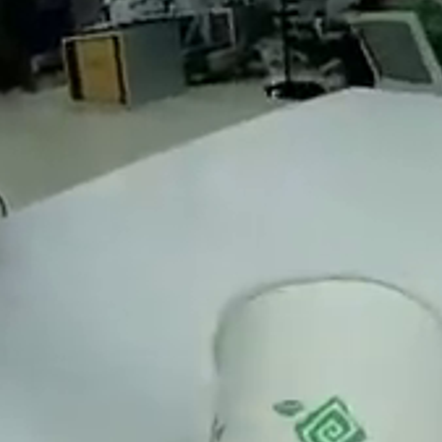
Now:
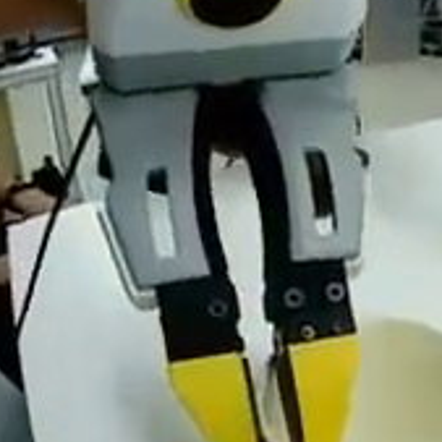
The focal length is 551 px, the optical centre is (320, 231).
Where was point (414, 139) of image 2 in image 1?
[50, 216]
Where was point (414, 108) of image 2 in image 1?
[179, 144]
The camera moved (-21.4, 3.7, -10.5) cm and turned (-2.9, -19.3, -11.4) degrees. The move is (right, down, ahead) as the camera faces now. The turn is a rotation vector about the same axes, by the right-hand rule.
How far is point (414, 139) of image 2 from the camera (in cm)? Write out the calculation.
Match in image 1: (50, 216)
Lens distortion: too large to triangulate
Depth by eye ≈ 72.7 cm
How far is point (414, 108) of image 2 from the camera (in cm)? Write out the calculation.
Match in image 1: (179, 144)
Lens distortion: too large to triangulate
Depth by eye ≈ 346.9 cm
